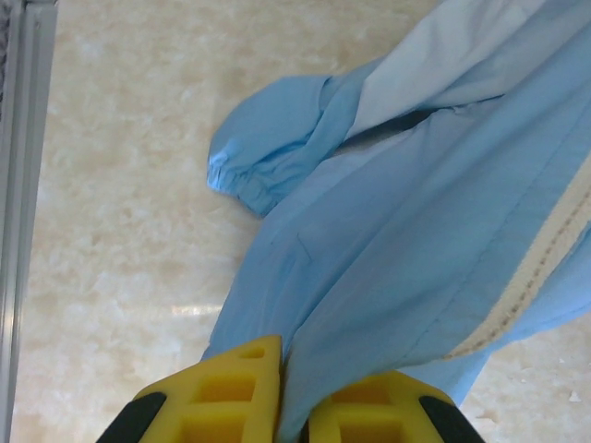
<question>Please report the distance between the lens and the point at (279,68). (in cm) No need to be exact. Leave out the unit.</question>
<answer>49</answer>
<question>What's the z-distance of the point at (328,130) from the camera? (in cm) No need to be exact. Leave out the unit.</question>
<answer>39</answer>
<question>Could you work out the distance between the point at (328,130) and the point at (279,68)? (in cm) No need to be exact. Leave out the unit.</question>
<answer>15</answer>
